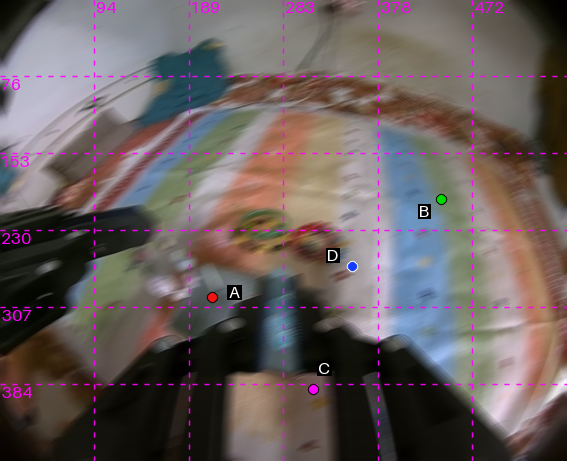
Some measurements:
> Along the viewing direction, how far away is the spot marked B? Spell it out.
Three hundred eighty-seven millimetres
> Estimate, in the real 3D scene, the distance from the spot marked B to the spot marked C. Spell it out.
Four hundred forty-six millimetres
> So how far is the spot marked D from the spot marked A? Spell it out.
One hundred ninety-six millimetres
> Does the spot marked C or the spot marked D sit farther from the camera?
The spot marked D
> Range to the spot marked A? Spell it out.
Two hundred sixty-two millimetres
